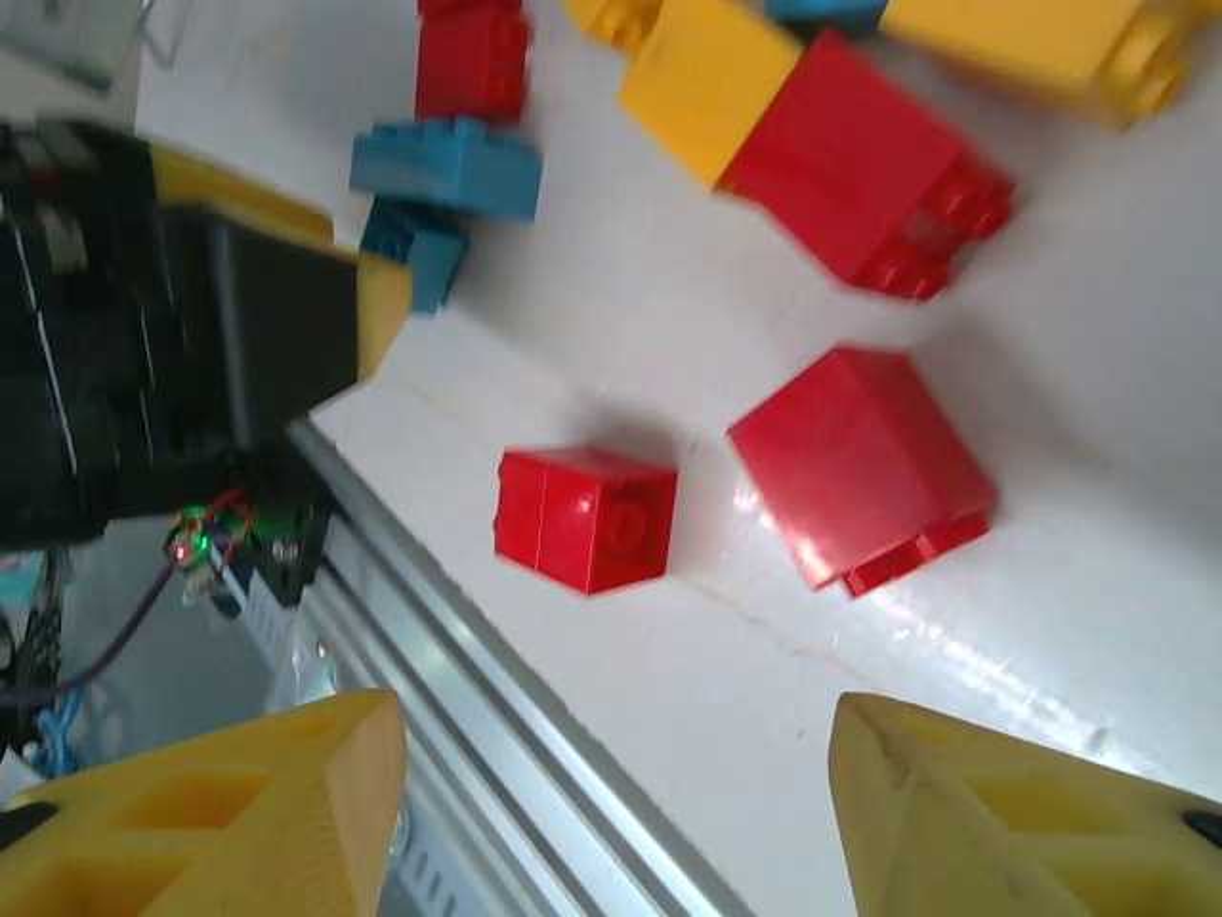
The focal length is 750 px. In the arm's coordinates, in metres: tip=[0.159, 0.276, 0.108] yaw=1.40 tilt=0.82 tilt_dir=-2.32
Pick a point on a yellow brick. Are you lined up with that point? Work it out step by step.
Yellow brick: pixel (711, 67)
Spot straight below the gripper: (910, 593)
Gap right in the image ≈ -0.033 m
Gap up in the image ≈ 0.112 m
Image right, in the arm's axes = (cos(yaw), sin(yaw)) = (cos(1.40), sin(1.40)) = (0.170, 0.985)
Image up, in the arm's axes = (-sin(yaw), cos(yaw)) = (-0.985, 0.170)
Move = gap right · image right + gap up · image up = -0.033 · (0.170, 0.985) + 0.112 · (-0.985, 0.170) = (-0.116, -0.013) m
Target = tip + move = (0.159, 0.276) + (-0.116, -0.013) = (0.043, 0.263) m
Distance to move = √((-0.116)² + (-0.013)²) = 0.117 m
Lined up (within 0.02 m)? 0.117 ≥ 0.02, so no
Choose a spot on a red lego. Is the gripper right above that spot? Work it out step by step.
Red lego: pixel (867, 478)
Spot straight below the gripper: (910, 593)
Gap right in the image ≈ 0.002 m
Gap up in the image ≈ 0.028 m
Image right, in the arm's axes = (cos(yaw), sin(yaw)) = (cos(1.40), sin(1.40)) = (0.170, 0.985)
Image up, in the arm's axes = (-sin(yaw), cos(yaw)) = (-0.985, 0.170)
Move = gap right · image right + gap up · image up = 0.002 · (0.170, 0.985) + 0.028 · (-0.985, 0.170) = (-0.027, 0.007) m
Target = tip + move = (0.159, 0.276) + (-0.027, 0.007) = (0.132, 0.283) m
Distance to move = √((-0.027)² + 0.007²) = 0.028 m
Lined up (within 0.02 m)? 0.028 ≥ 0.02, so no
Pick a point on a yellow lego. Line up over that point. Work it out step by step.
Yellow lego: pixel (1110, 58)
Spot straight below the gripper: (910, 593)
Gap right in the image ≈ 0.039 m
Gap up in the image ≈ 0.093 m
Image right, in the arm's axes = (cos(yaw), sin(yaw)) = (cos(1.40), sin(1.40)) = (0.170, 0.985)
Image up, in the arm's axes = (-sin(yaw), cos(yaw)) = (-0.985, 0.170)
Move = gap right · image right + gap up · image up = 0.039 · (0.170, 0.985) + 0.093 · (-0.985, 0.170) = (-0.085, 0.054) m
Target = tip + move = (0.159, 0.276) + (-0.085, 0.054) = (0.074, 0.330) m
Distance to move = √((-0.085)² + 0.054²) = 0.101 m
Lined up before the move (within 0.02 m)? 0.101 ≥ 0.02, so no
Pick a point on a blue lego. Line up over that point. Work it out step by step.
Blue lego: pixel (443, 163)
Spot straight below the gripper: (910, 593)
Gap right in the image ≈ -0.128 m
Gap up in the image ≈ 0.114 m
Image right, in the arm's axes = (cos(yaw), sin(yaw)) = (cos(1.40), sin(1.40)) = (0.170, 0.985)
Image up, in the arm's axes = (-sin(yaw), cos(yaw)) = (-0.985, 0.170)
Move = gap right · image right + gap up · image up = -0.128 · (0.170, 0.985) + 0.114 · (-0.985, 0.170) = (-0.134, -0.107) m
Target = tip + move = (0.159, 0.276) + (-0.134, -0.107) = (0.025, 0.169) m
Distance to move = √((-0.134)² + (-0.107)²) = 0.171 m
Lined up before the move (within 0.02 m)? 0.171 ≥ 0.02, so no
